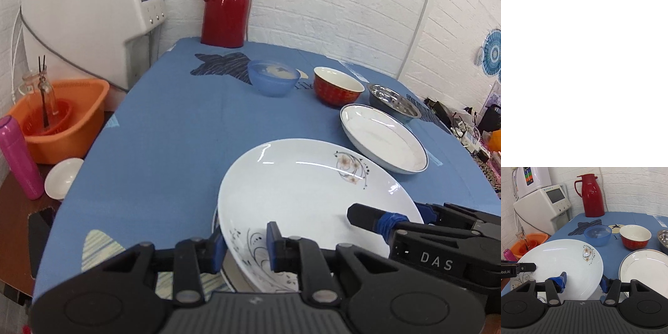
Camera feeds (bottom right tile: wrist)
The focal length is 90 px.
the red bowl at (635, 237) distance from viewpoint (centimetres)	31.6
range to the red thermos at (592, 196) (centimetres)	53.4
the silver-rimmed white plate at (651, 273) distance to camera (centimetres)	19.7
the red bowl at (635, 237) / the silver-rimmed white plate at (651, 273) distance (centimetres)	16.1
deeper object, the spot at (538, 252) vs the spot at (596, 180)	spot at (596, 180)
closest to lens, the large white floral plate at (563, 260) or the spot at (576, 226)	large white floral plate at (563, 260)
